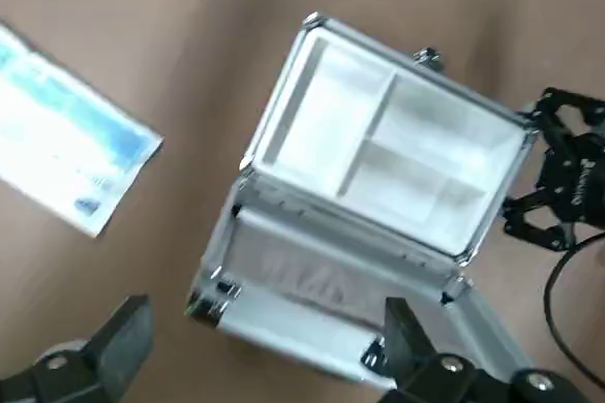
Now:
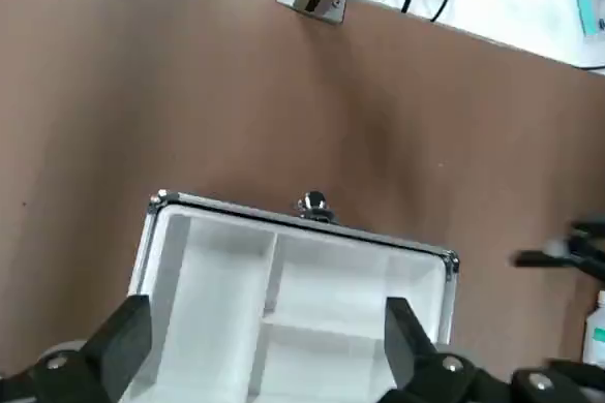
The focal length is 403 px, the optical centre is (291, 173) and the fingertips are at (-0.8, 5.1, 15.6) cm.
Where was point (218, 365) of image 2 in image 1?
[324, 161]
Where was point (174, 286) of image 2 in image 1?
[303, 94]
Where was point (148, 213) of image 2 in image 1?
[302, 28]
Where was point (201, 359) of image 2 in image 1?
[313, 153]
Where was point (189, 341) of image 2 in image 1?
[306, 137]
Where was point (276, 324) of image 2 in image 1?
[373, 143]
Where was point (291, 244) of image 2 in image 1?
[402, 82]
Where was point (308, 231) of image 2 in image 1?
[418, 76]
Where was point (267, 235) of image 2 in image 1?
[386, 70]
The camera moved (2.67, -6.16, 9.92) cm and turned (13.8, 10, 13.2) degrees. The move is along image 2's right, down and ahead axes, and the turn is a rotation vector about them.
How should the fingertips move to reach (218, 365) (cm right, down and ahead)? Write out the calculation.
In image 1: (324, 161)
Lens distortion: small
With the camera's turn undone = (324, 161) rotated by (-13.8, -10, -13.2) degrees = (261, 260)
Disparity in y = 260 − 365 = -105 px
Pixels from centre = 260 − 173 = 87 px
Depth = (focal length × move down − pixels from centre × move ahead) ÷ disparity = (403 × (-6.16) − 87 × 9.92) ÷ (-105) = (-2482.48 − 863.04) ÷ (-105) = -3345.52 ÷ (-105) = 31.9 cm
Right of the camera ≈ -5.8 cm
Down from the camera ≈ 15.3 cm
From the fingertips = (right, down, depth) − fingertips = (-5.8, 15.3, 31.9) − (-0.8, 5.1, 15.6) = (-5.0, 10.2, 16.3) cm
Between the fingers? no
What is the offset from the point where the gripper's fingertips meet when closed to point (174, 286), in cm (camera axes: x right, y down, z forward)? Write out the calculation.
In image 1: (303, 94)
Lens distortion: small
With the camera's turn undone = (303, 94) rotated by (-13.8, -10, -13.2) degrees = (226, 199)
Disparity in y = 199 − 286 = -87 px
Pixels from centre = 199 − 173 = 26 px
Depth = (focal length × move down − pixels from centre × move ahead) ÷ disparity = (403 × (-6.16) − 26 × 9.92) ÷ (-87) = (-2482.48 − 257.92) ÷ (-87) = -2740.4 ÷ (-87) = 31.5 cm
Right of the camera ≈ -9.2 cm
Down from the camera ≈ 9.0 cm
From the fingertips = (right, down, depth) − fingertips = (-9.2, 9.0, 31.5) − (-0.8, 5.1, 15.6) = (-8.4, 3.9, 15.9) cm
Between the fingers? no
